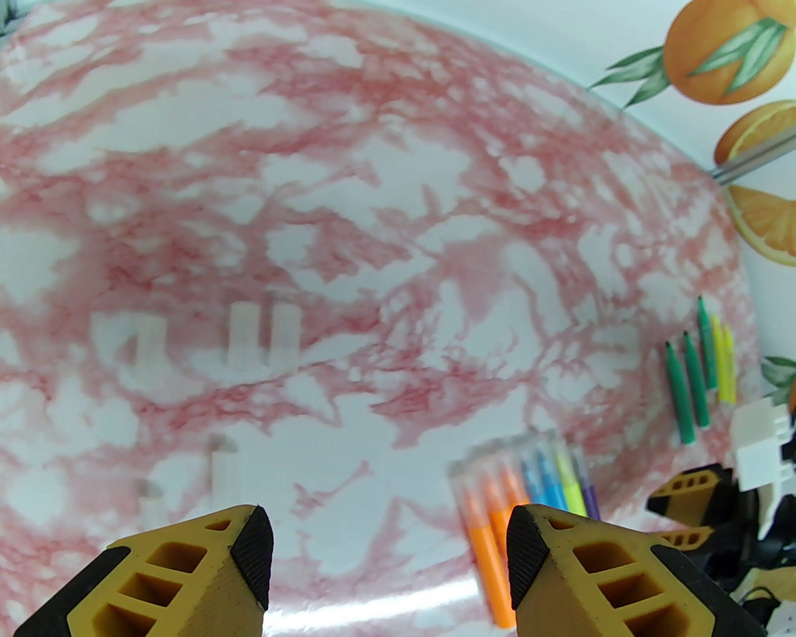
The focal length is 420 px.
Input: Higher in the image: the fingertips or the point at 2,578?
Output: The fingertips
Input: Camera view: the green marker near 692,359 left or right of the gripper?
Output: Right
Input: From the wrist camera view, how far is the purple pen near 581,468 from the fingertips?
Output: About 25.7 cm
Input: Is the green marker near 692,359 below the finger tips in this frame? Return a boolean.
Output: False
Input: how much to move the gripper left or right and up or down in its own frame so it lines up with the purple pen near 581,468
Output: 16.1 cm right; 14.8 cm down
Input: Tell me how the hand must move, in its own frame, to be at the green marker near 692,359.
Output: 35.6 cm right; 12.5 cm down; 23.6 cm forward
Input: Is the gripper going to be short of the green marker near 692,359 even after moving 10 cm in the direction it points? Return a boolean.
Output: True
